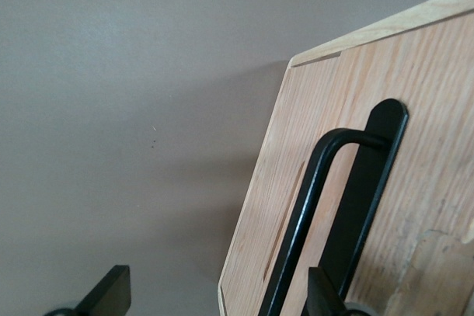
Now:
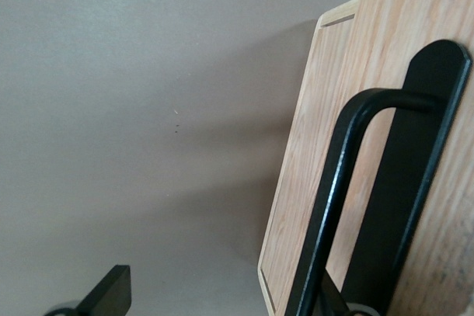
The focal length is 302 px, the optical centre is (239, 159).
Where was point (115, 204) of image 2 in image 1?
[86, 210]
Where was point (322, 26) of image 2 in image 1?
[292, 66]
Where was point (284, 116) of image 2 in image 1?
[254, 140]
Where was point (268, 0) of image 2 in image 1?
[247, 40]
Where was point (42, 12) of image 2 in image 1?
[42, 28]
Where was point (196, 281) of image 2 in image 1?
[156, 294]
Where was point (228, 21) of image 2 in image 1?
[209, 53]
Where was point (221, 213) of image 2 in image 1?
[188, 229]
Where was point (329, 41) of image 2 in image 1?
[295, 80]
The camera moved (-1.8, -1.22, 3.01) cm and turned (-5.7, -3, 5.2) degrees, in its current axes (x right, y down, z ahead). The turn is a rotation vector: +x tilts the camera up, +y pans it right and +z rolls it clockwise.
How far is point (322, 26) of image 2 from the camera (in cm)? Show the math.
Same point in image 1: (292, 66)
Lens distortion: small
With the camera's turn undone = (292, 66) rotated by (5.7, 3, -5.2) degrees = (300, 25)
Shift in x = 300 − 322 = -22 px
Pixels from centre = 300 − 239 = 61 px
Depth = (focal length × move right − pixels from centre × move ahead) ÷ shift = (302 × (-1.8) − 61 × 3.01) ÷ (-22) = (-543.6 − 183.61) ÷ (-22) = -727.21 ÷ (-22) = 33.1 cm
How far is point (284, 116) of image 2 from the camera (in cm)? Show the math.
Same point in image 1: (254, 140)
Lens distortion: small
With the camera's turn undone = (254, 140) rotated by (5.7, 3, -5.2) degrees = (267, 107)
Shift in x = 267 − 284 = -17 px
Pixels from centre = 267 − 239 = 28 px
Depth = (focal length × move right − pixels from centre × move ahead) ÷ shift = (302 × (-1.8) − 28 × 3.01) ÷ (-17) = (-543.6 − 84.28) ÷ (-17) = -627.88 ÷ (-17) = 36.9 cm
